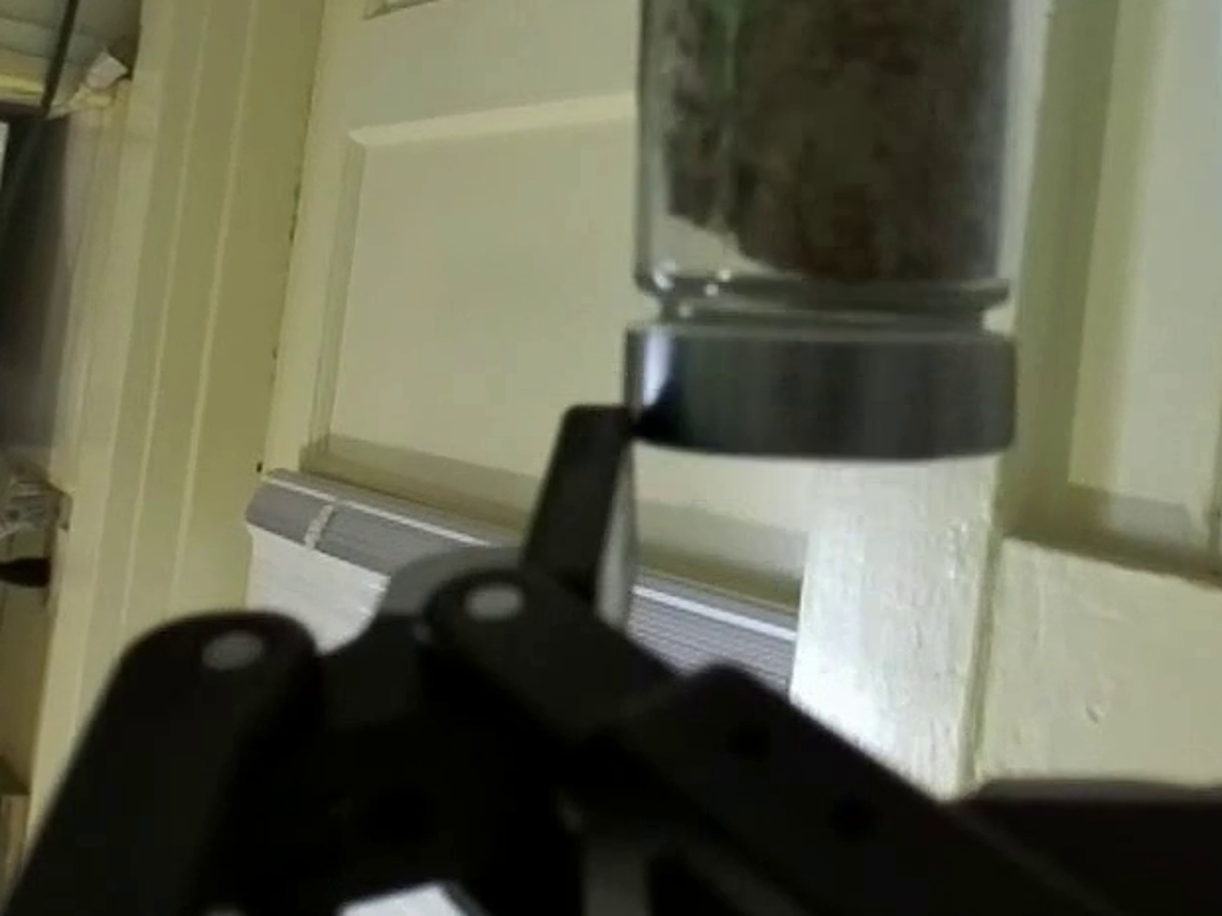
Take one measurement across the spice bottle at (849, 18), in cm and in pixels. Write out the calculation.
Actual span: about 4.0 cm
Endpoints: (642, 11), (1011, 25)
Apparent span = sqrt((1011 - 642)^2 + (25 - 11)^2) = 369 px
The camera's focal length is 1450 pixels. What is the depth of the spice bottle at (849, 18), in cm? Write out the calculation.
Distance = focal length * actual span / apparent span = 1450 * 4.0 / 369 = 15.7 cm
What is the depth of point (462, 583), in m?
0.116
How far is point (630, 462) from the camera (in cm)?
14.7
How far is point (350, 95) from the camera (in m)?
1.216
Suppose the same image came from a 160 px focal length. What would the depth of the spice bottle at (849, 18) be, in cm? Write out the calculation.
Distance = focal length * actual span / apparent span = 160 * 4.0 / 369 = 1.7 cm
